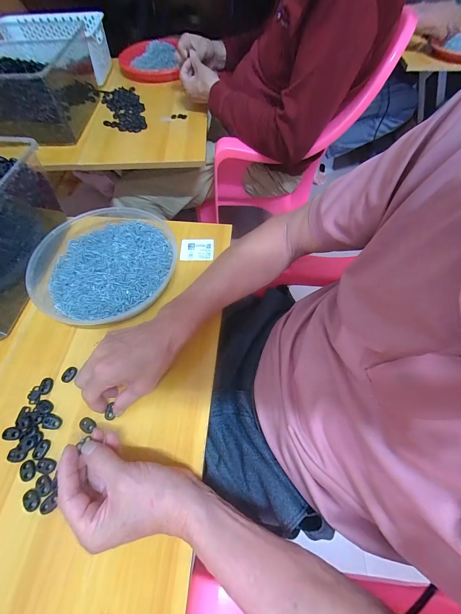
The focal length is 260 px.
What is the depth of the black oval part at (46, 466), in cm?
30.4
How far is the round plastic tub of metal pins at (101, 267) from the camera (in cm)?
42.7
